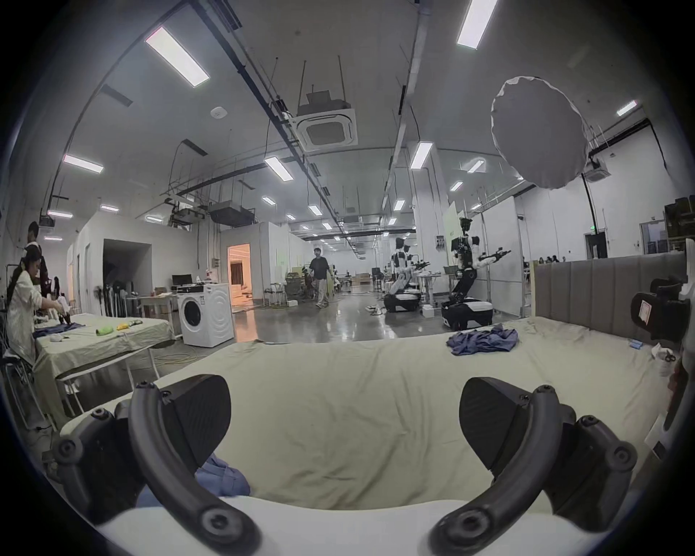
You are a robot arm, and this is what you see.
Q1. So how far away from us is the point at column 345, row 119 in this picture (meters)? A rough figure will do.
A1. 2.62 meters

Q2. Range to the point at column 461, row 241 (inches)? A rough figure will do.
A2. 99 inches

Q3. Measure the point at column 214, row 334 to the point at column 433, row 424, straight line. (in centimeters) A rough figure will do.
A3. 275 centimeters

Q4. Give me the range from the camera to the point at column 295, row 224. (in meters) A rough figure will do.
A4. 7.76 meters

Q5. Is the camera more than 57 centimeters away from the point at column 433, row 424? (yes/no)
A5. No

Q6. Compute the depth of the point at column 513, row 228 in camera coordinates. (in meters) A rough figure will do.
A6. 2.23 meters

